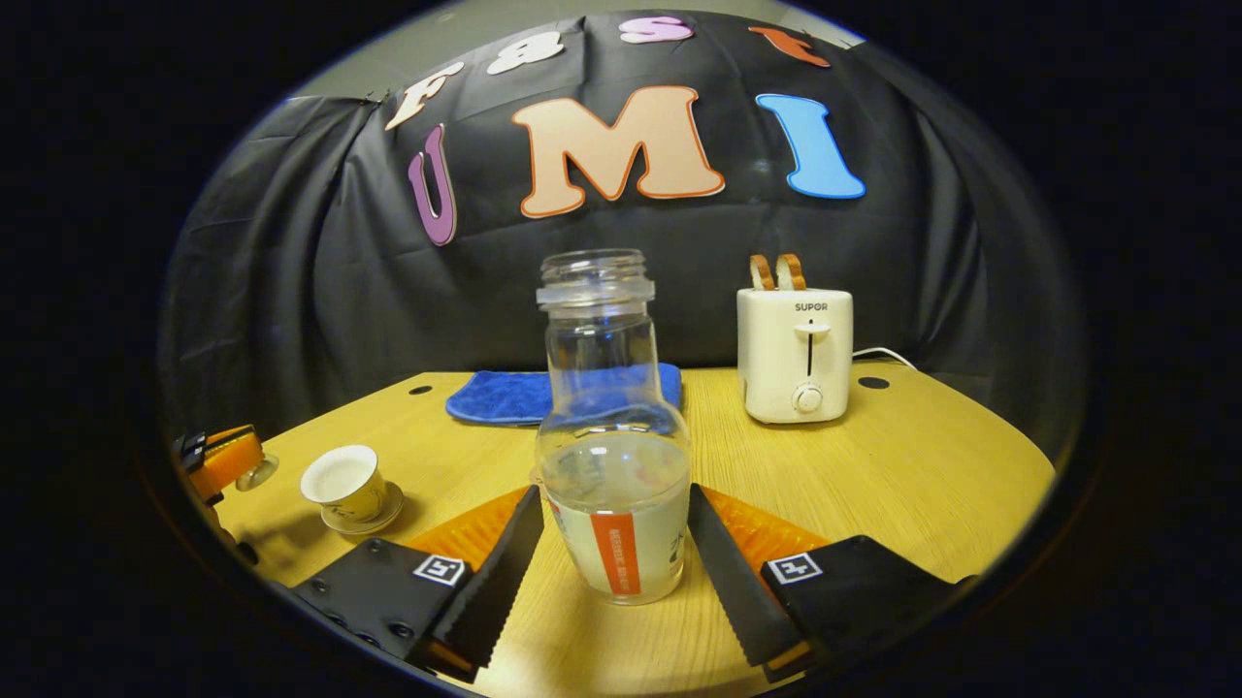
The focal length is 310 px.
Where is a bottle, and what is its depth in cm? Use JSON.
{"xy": [614, 439], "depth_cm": 9.4}
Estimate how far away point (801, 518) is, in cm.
16.4
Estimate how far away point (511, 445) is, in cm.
32.4
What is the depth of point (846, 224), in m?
0.380
